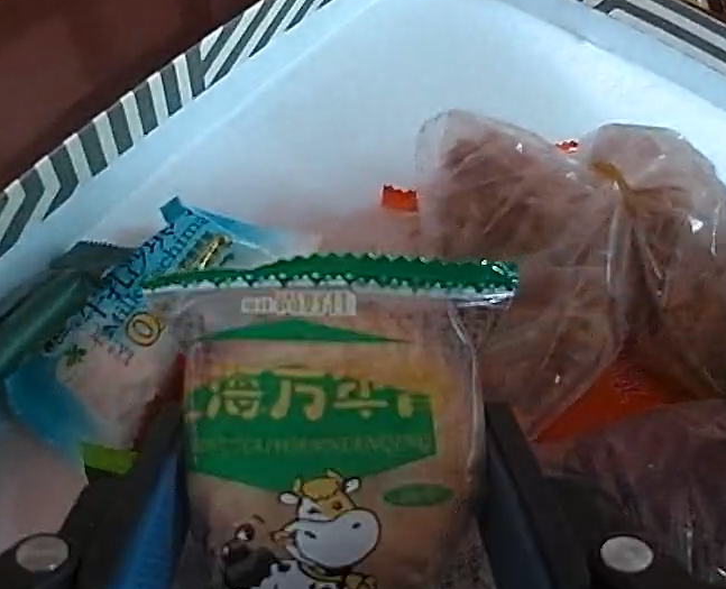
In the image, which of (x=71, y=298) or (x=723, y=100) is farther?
(x=723, y=100)

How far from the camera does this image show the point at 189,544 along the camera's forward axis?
9.8cm

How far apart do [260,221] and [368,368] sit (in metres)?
0.108

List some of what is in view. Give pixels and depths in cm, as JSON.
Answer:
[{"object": "striped box", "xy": [229, 56], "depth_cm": 21.5}, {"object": "blue packet", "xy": [117, 359], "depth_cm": 15.6}, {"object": "green cake packet", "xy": [330, 438], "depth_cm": 10.2}]

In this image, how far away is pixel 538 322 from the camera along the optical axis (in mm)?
142

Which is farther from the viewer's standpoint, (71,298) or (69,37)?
(69,37)

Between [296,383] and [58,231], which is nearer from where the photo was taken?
[296,383]

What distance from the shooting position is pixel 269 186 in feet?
0.701

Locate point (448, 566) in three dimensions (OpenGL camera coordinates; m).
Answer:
(0.013, -0.041, -0.099)

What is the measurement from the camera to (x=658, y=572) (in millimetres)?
74

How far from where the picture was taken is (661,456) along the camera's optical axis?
0.424ft

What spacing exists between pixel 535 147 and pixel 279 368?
8.4cm

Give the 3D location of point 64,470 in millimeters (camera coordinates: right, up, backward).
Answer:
(-74, -45, -158)

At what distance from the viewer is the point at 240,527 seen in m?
0.094

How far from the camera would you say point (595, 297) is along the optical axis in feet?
0.453

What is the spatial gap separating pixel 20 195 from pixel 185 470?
0.107 m

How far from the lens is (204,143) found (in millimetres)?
222
